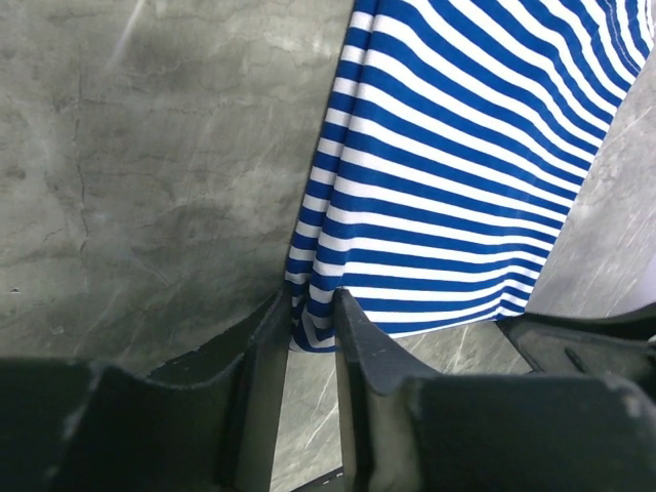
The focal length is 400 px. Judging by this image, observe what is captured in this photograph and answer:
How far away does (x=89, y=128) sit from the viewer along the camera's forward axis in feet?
0.30

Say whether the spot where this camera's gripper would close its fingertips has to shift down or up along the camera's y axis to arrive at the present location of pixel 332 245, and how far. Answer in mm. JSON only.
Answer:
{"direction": "up", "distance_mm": 19}

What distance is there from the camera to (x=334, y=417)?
209 mm

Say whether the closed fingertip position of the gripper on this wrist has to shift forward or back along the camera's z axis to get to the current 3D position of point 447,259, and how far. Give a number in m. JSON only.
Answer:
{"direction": "forward", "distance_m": 0.038}

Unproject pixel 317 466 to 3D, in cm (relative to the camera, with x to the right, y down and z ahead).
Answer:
(-0.5, 12.0, 21.9)

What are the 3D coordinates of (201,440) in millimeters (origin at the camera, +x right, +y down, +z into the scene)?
(-21, 32, 67)

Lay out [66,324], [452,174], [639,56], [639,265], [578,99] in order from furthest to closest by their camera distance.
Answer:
[639,265]
[639,56]
[578,99]
[452,174]
[66,324]

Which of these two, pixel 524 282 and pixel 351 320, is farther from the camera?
pixel 524 282

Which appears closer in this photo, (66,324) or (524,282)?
(66,324)

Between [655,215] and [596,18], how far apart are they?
42.3 centimetres

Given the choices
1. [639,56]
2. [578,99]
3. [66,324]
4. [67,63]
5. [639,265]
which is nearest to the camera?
[67,63]

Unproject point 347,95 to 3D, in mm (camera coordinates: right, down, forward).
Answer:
(7, -49, 128)

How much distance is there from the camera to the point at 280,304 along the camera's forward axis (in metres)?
0.13

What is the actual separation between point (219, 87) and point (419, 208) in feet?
0.30

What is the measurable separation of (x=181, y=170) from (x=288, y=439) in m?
0.14

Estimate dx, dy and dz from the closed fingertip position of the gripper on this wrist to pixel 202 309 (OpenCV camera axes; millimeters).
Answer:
(-35, 2, -17)

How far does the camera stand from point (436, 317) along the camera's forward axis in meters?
0.20

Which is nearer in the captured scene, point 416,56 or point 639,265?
point 416,56

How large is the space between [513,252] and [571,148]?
6.6 cm

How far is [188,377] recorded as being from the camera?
0.218 ft

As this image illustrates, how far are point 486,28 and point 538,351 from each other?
0.647 feet

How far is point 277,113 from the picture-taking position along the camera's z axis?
12.1 cm

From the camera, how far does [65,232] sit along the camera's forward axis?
98 millimetres

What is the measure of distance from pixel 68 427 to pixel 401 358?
0.06 meters

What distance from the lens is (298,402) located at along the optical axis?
7.28 inches

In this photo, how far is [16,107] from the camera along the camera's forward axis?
3.28 inches

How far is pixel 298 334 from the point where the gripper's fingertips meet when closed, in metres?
0.02
